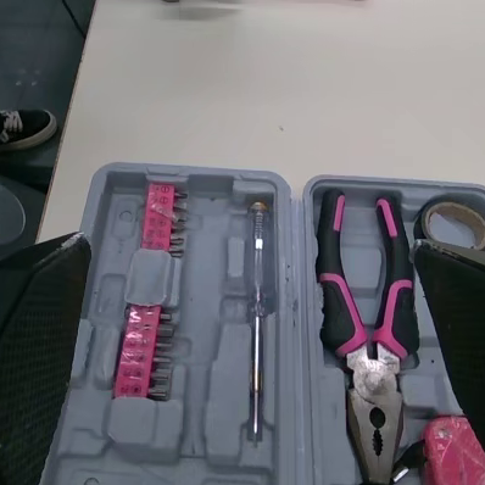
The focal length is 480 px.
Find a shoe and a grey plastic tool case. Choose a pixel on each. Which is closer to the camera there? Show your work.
Shoe: pixel (29, 128), depth ≈ 109.7 cm
Grey plastic tool case: pixel (182, 451), depth ≈ 22.1 cm
Compare the depths: 22.1 < 109.7
Answer: grey plastic tool case
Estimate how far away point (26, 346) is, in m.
0.067
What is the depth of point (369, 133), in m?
0.334
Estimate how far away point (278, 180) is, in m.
0.283
